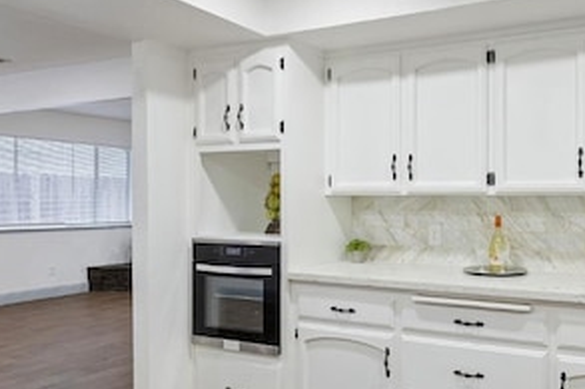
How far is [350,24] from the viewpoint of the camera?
283cm

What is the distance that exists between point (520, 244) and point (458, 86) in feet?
2.99

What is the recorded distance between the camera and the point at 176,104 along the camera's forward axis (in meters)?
3.47

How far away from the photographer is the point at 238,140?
3319 millimetres

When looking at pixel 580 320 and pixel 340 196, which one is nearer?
pixel 580 320

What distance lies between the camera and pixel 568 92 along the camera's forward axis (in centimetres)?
251

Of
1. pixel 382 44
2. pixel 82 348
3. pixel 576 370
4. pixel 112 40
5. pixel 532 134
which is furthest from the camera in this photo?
pixel 82 348

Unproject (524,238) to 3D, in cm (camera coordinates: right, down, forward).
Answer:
(126, 24, 287)

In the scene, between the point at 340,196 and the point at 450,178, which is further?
the point at 340,196

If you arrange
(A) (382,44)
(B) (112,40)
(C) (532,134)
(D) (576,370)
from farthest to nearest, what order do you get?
1. (B) (112,40)
2. (A) (382,44)
3. (C) (532,134)
4. (D) (576,370)

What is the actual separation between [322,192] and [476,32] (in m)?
1.24

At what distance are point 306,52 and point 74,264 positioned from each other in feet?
20.8

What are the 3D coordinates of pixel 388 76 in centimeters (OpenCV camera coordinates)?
(55, -65, 311)

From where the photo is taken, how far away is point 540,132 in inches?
102

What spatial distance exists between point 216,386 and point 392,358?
1159mm

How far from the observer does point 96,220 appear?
8.91m

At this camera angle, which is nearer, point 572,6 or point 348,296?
point 572,6

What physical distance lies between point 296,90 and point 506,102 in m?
1.14

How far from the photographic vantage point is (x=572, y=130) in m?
2.50

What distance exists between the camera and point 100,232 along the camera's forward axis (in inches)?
351

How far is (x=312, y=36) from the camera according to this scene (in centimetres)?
307

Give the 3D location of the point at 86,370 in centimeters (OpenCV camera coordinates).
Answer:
(-154, 139, 488)

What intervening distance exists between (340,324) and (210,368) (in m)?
0.92
